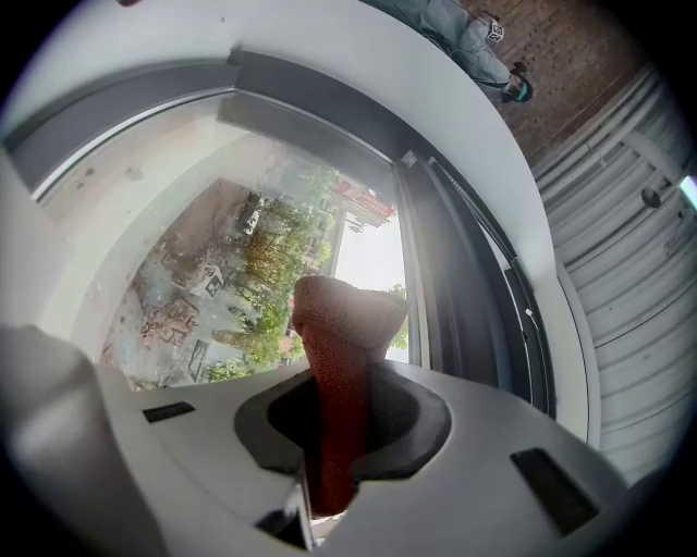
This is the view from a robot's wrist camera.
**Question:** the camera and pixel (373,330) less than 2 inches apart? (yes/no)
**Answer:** No

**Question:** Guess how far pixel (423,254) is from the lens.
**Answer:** Approx. 9.7 inches

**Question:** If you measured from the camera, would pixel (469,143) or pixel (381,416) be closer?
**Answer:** Pixel (381,416)

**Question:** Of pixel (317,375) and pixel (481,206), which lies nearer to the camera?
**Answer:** Pixel (317,375)

